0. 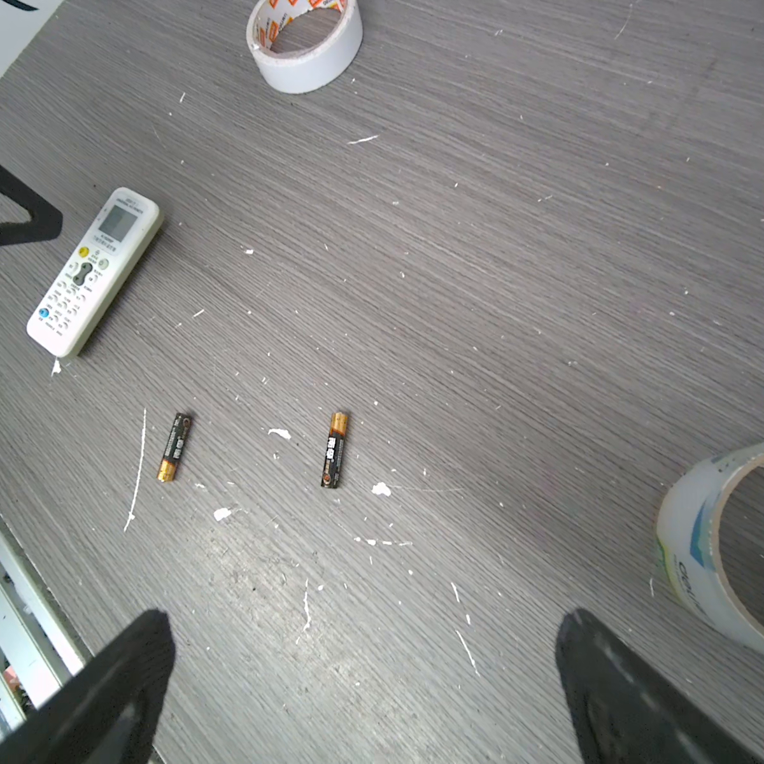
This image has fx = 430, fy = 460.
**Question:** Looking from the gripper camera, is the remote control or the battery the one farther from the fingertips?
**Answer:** the remote control

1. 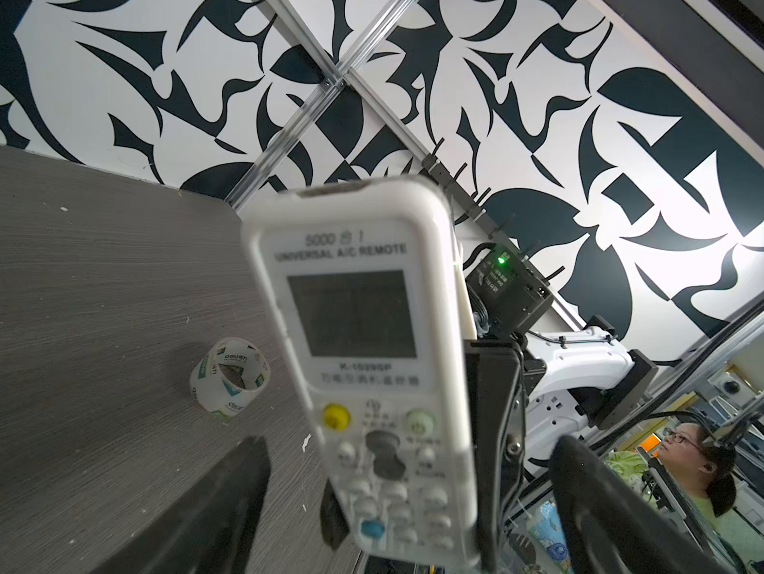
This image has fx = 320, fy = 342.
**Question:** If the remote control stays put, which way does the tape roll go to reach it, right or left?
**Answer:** right

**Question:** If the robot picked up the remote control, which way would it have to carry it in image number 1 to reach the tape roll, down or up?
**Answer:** down

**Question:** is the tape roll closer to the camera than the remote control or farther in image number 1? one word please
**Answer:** farther

